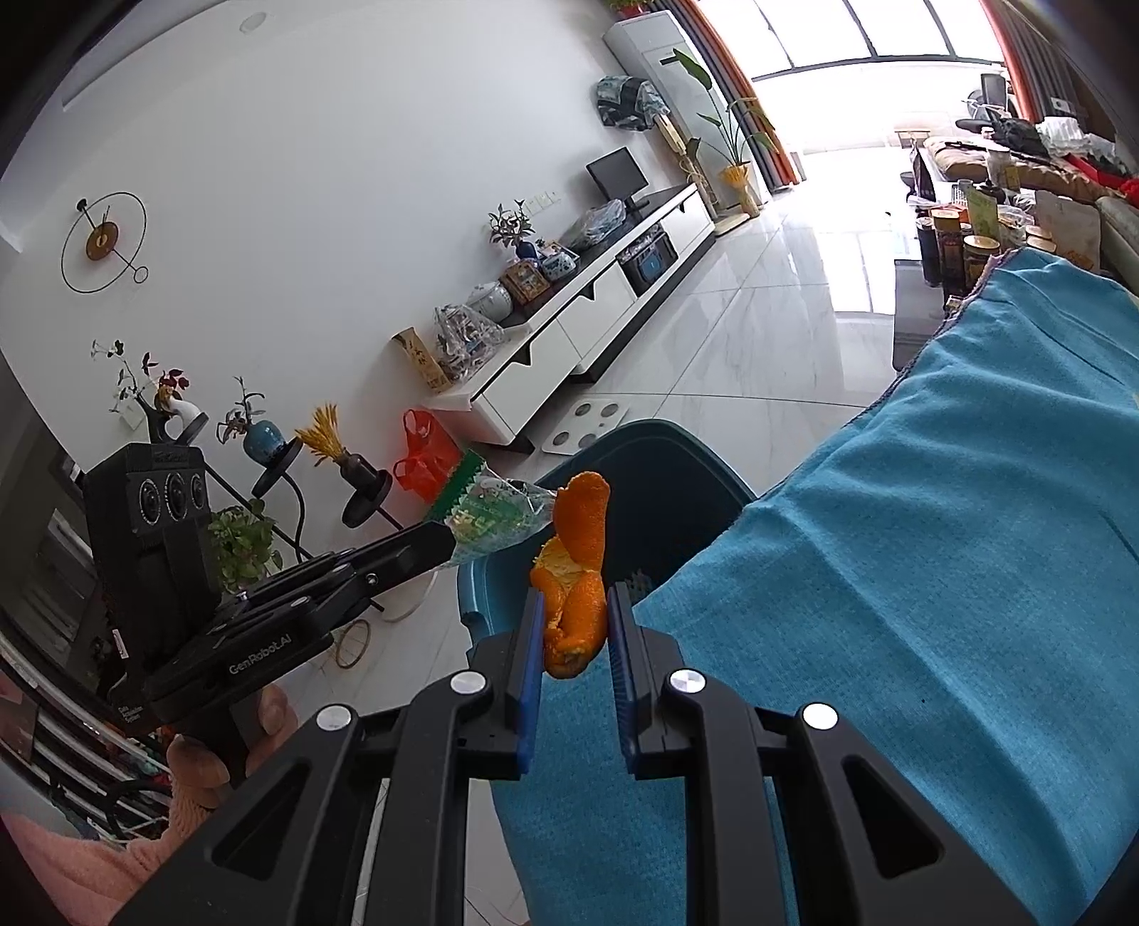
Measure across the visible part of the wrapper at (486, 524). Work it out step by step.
Real span ~ 3.8 cm
Opposite edges: (468, 562), (508, 480)
Apparent span = sqrt((508 - 468)**2 + (562 - 480)**2) = 91 px
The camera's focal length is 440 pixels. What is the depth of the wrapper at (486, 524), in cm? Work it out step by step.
Depth = focal length * real span / apparent span = 440 * 3.8 / 91 = 18.4 cm
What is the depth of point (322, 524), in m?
1.423
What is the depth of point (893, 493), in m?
0.123
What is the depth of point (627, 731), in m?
0.067
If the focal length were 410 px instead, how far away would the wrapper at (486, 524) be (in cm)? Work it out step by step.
Depth = focal length * real span / apparent span = 410 * 3.8 / 91 = 17.1 cm
